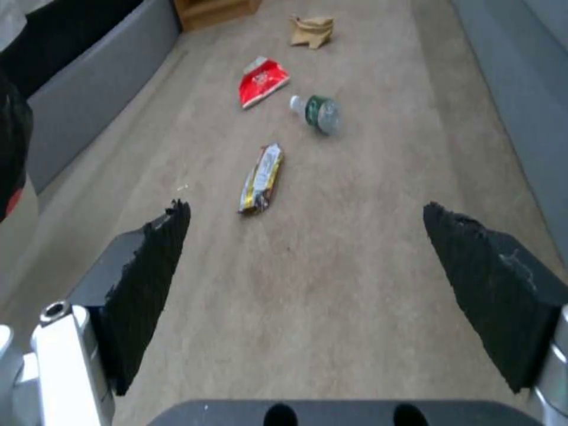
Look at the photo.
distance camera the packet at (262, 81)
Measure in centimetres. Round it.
90 centimetres
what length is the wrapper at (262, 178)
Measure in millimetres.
160 millimetres
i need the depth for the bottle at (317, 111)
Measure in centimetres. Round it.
67 centimetres
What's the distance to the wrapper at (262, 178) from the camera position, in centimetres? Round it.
63 centimetres
